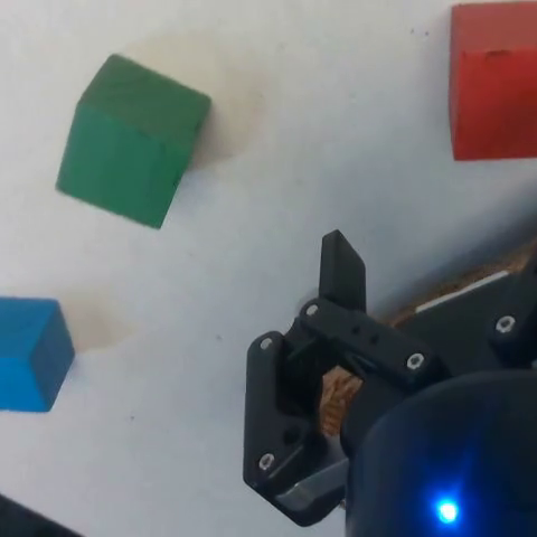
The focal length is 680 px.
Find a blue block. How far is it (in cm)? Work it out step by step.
Pixel: (36, 344)
Edge pixels: (37, 299), (37, 411)
Span in pixels = 411 - 299 = 112 px
True span: about 6.8 cm
Depth = focal length * true span / span in pixels = 680 * 6.8 / 112 = 41.3 cm
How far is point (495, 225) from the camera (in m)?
0.375
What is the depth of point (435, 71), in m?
0.318
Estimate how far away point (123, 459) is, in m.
0.539
